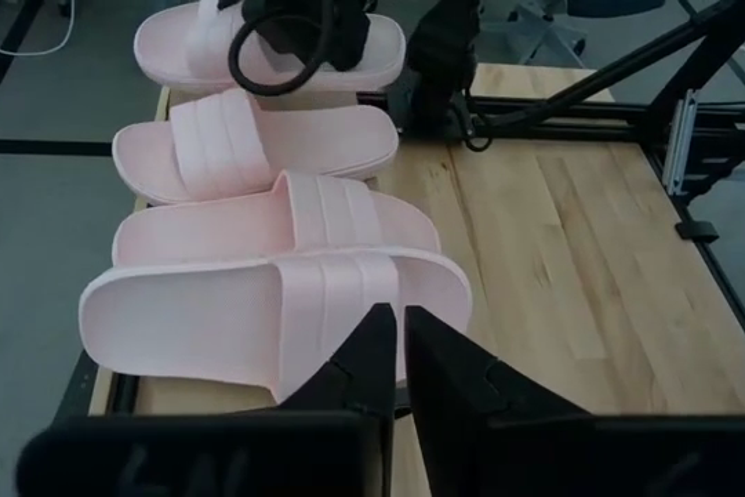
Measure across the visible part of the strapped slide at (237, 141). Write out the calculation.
True size ≈ 25.3 cm
Endpoints: (115, 159), (389, 120)
Size in the image = √((389 − 115)² + (159 − 120)²) = 277 px
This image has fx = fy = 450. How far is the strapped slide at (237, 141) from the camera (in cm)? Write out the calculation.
Distance = focal length × true size / size in the image = 450 × 25.3 / 277 = 41.1 cm
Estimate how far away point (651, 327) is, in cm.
55.0
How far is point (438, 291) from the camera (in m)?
0.331
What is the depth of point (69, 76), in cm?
185.0
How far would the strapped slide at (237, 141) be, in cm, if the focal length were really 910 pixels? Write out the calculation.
Distance = focal length × true size / size in the image = 910 × 25.3 / 277 = 83.1 cm
